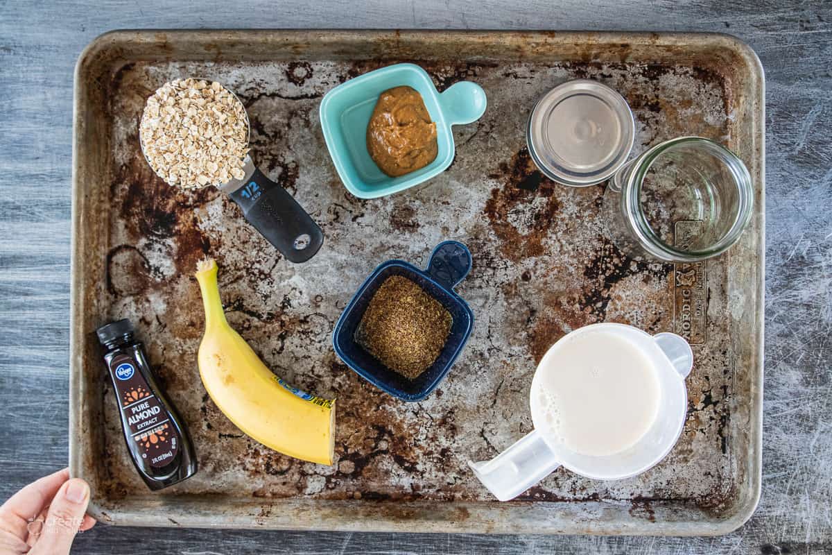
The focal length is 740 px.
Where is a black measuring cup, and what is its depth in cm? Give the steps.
Position in the image: (270, 207)
Opposite edges: (194, 78), (310, 257)
Size in the image = √((310 − 194)² + (257 − 78)²) = 213 px
Physical size ≈ 13.8 cm
Depth = focal length × physical size / size in the image = 740 × 13.8 / 213 = 47.9 cm
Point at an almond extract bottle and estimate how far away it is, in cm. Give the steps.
Position in the image: (145, 411)
Opposite edges: (111, 322), (174, 483)
Size in the image = √((174 − 111)² + (483 − 322)²) = 173 px
Physical size ≈ 11.1 cm
Depth = focal length × physical size / size in the image = 740 × 11.1 / 173 = 47.5 cm
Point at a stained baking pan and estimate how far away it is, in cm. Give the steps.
Position in the image: (504, 285)
Opposite edges: (75, 261), (758, 305)
Size in the image = √((758 − 75)² + (305 − 261)²) = 684 px
Physical size ≈ 45.7 cm
Depth = focal length × physical size / size in the image = 740 × 45.7 / 684 = 49.4 cm
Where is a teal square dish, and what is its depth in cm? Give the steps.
Position in the image: (358, 113)
Opposite edges: (328, 148), (483, 91)
Size in the image = √((483 − 328)² + (148 − 91)²) = 165 px
Physical size ≈ 10.4 cm
Depth = focal length × physical size / size in the image = 740 × 10.4 / 165 = 46.6 cm
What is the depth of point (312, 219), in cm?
48.9
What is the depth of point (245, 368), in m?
0.474
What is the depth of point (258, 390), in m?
0.473
